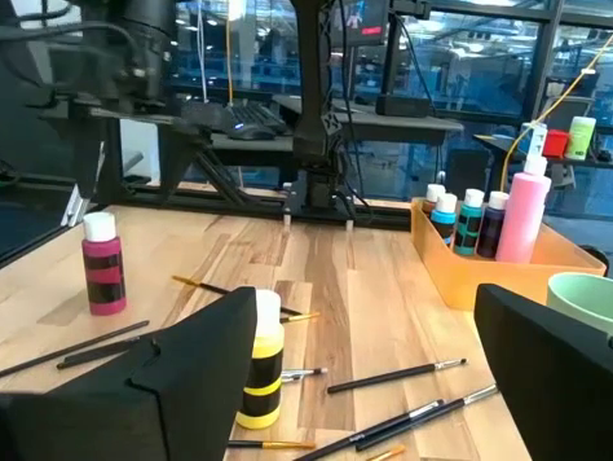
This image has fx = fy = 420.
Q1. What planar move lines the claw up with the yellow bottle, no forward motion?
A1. left by 2.5 in and down by 6.8 in

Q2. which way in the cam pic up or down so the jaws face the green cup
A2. down

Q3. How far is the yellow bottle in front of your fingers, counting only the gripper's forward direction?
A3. 5.4 in

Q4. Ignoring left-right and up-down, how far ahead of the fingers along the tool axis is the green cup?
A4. 8.4 in

